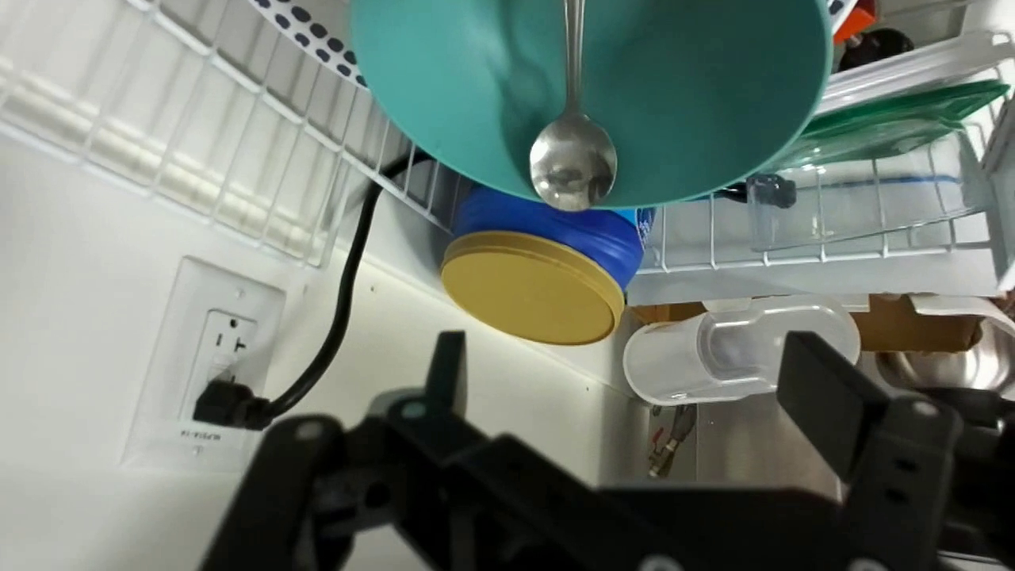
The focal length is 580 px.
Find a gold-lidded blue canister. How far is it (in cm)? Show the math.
Location: (536, 283)
Edge pixels: (445, 253), (629, 284)
Size in pixels = √((629 − 445)² + (284 − 253)²) = 187 px
True size ≈ 14.7 cm
Distance = focal length × true size ÷ size in pixels = 580 × 14.7 ÷ 187 = 45.6 cm
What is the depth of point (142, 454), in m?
0.32
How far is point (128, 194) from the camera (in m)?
0.31
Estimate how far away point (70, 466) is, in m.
0.29
